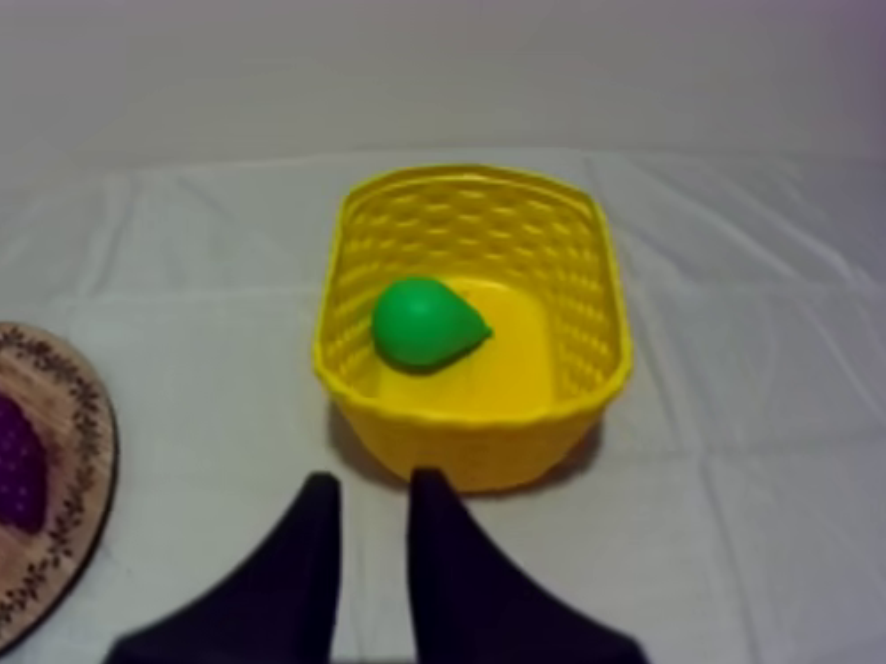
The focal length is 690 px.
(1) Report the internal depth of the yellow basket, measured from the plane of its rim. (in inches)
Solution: 4 inches
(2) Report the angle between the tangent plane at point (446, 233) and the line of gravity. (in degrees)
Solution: 5°
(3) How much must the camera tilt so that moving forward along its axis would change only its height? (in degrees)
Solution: 41°
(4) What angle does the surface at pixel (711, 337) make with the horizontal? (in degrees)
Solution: 0°
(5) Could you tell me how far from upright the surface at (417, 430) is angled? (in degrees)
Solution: 7°
